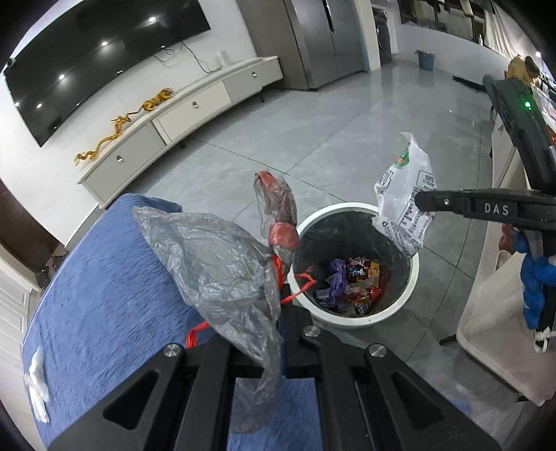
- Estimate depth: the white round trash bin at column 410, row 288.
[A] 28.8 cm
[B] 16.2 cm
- [A]
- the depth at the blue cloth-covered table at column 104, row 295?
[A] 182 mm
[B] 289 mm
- [A]
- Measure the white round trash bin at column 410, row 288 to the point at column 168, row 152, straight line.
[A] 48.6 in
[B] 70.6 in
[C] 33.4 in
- [B]
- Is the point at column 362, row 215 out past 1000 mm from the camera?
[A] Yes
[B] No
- [B]
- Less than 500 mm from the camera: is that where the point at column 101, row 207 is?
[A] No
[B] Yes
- [A]
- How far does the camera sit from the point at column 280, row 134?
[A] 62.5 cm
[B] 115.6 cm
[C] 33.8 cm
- [B]
